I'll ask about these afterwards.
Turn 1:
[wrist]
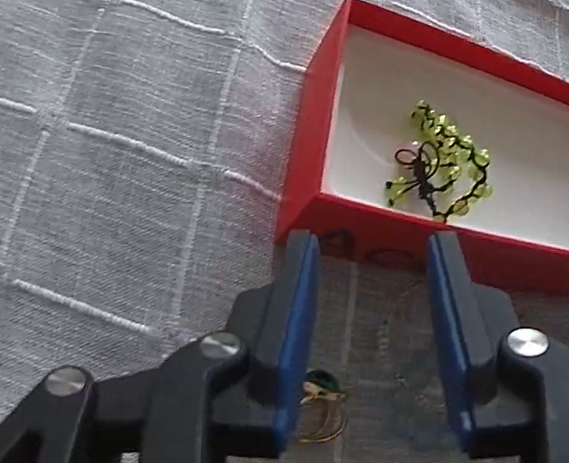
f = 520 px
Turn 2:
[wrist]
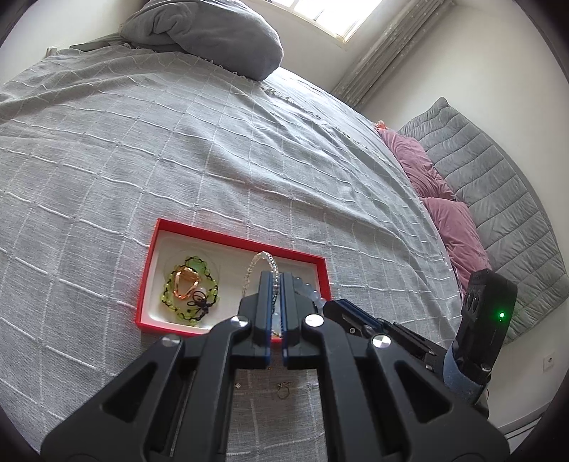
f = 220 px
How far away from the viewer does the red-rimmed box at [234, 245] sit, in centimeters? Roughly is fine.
21
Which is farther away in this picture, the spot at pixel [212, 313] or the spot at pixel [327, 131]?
spot at pixel [327, 131]
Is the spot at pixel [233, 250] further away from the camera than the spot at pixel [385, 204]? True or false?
False
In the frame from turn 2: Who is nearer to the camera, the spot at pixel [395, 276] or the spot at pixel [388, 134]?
spot at pixel [395, 276]
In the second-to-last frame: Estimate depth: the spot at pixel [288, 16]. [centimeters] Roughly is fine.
25
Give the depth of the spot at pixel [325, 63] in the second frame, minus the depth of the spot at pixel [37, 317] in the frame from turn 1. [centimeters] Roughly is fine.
170
